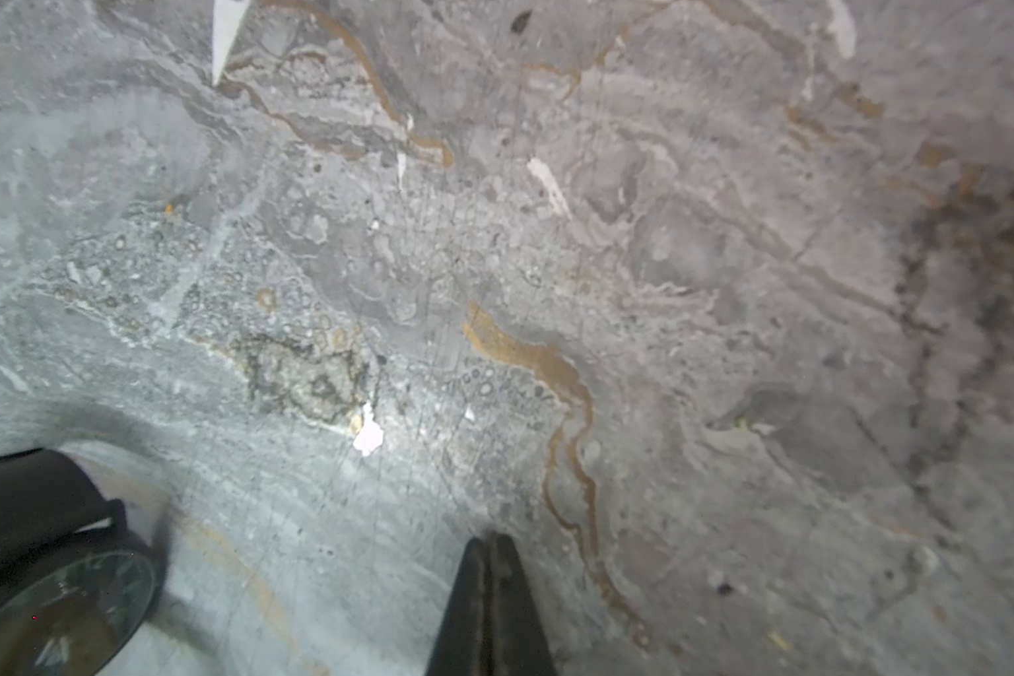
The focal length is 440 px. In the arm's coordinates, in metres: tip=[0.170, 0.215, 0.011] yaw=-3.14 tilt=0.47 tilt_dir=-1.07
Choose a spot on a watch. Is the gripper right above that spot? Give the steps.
Watch: at (41, 581)
Spot straight below the gripper: (500, 552)
Offset right in the image ≈ -0.093 m
Offset up in the image ≈ -0.004 m
Image right, in the arm's axes = (cos(yaw), sin(yaw)) = (cos(-3.14), sin(-3.14)) = (-1.000, -0.002)
Image up, in the arm's axes = (-sin(yaw), cos(yaw)) = (0.002, -1.000)
Move = offset right · image right + offset up · image up = -0.093 · (-1.000, -0.002) + (-0.004) · (0.002, -1.000) = (0.093, 0.004) m
New position = tip + move = (0.170, 0.215) + (0.093, 0.004) = (0.263, 0.219) m
Distance to move = √(0.093² + 0.004²) = 0.093 m
Lined up (within 0.02 m)? 0.093 ≥ 0.02, so no
